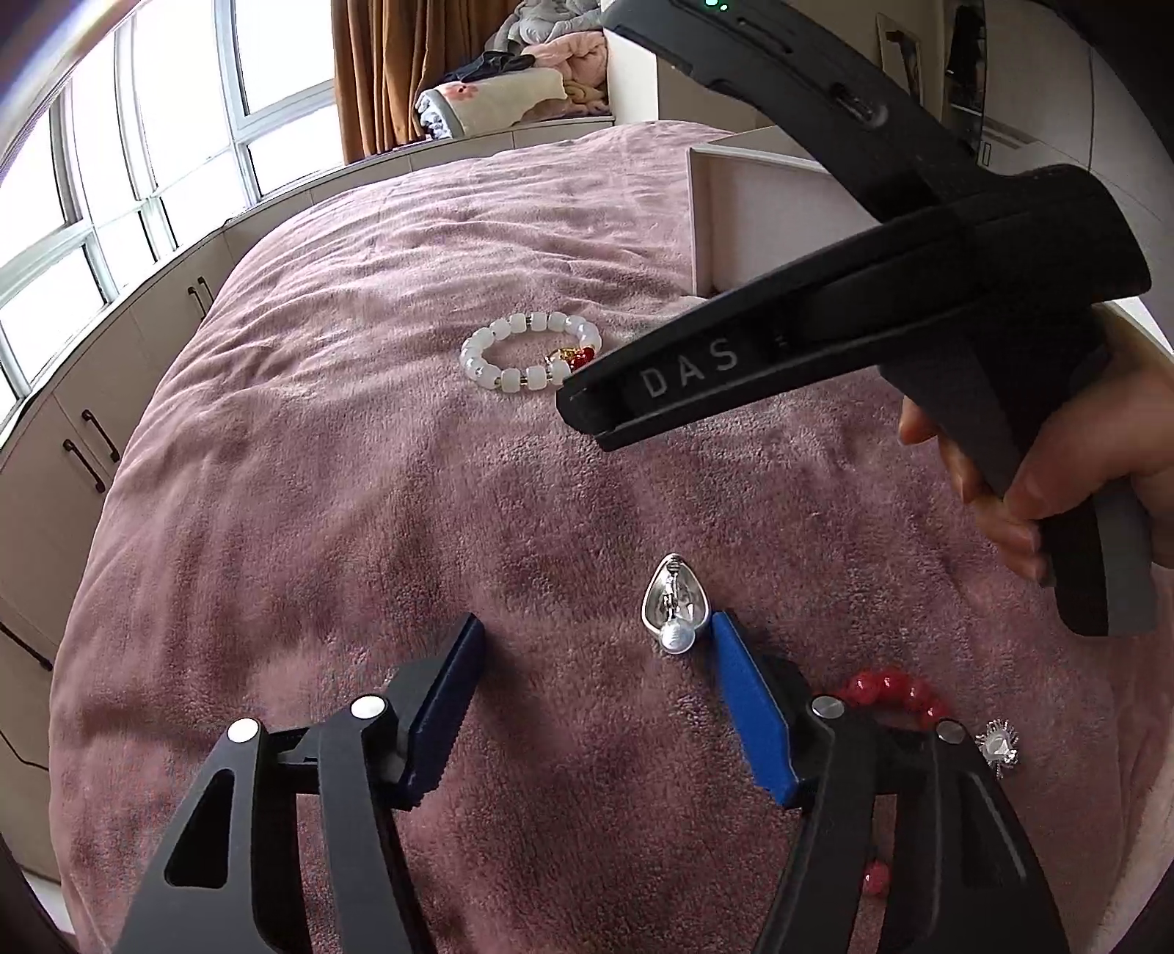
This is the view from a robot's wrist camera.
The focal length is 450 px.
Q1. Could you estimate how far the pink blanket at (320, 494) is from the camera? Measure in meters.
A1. Approx. 0.149 m.

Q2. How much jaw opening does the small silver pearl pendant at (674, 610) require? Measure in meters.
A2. Approx. 0.020 m.

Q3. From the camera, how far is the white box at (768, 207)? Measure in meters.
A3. Approx. 0.183 m.

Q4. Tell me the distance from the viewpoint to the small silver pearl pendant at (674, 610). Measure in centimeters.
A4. Approx. 12.0 cm.

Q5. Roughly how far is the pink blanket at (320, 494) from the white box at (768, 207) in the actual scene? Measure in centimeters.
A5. Approx. 24.8 cm.

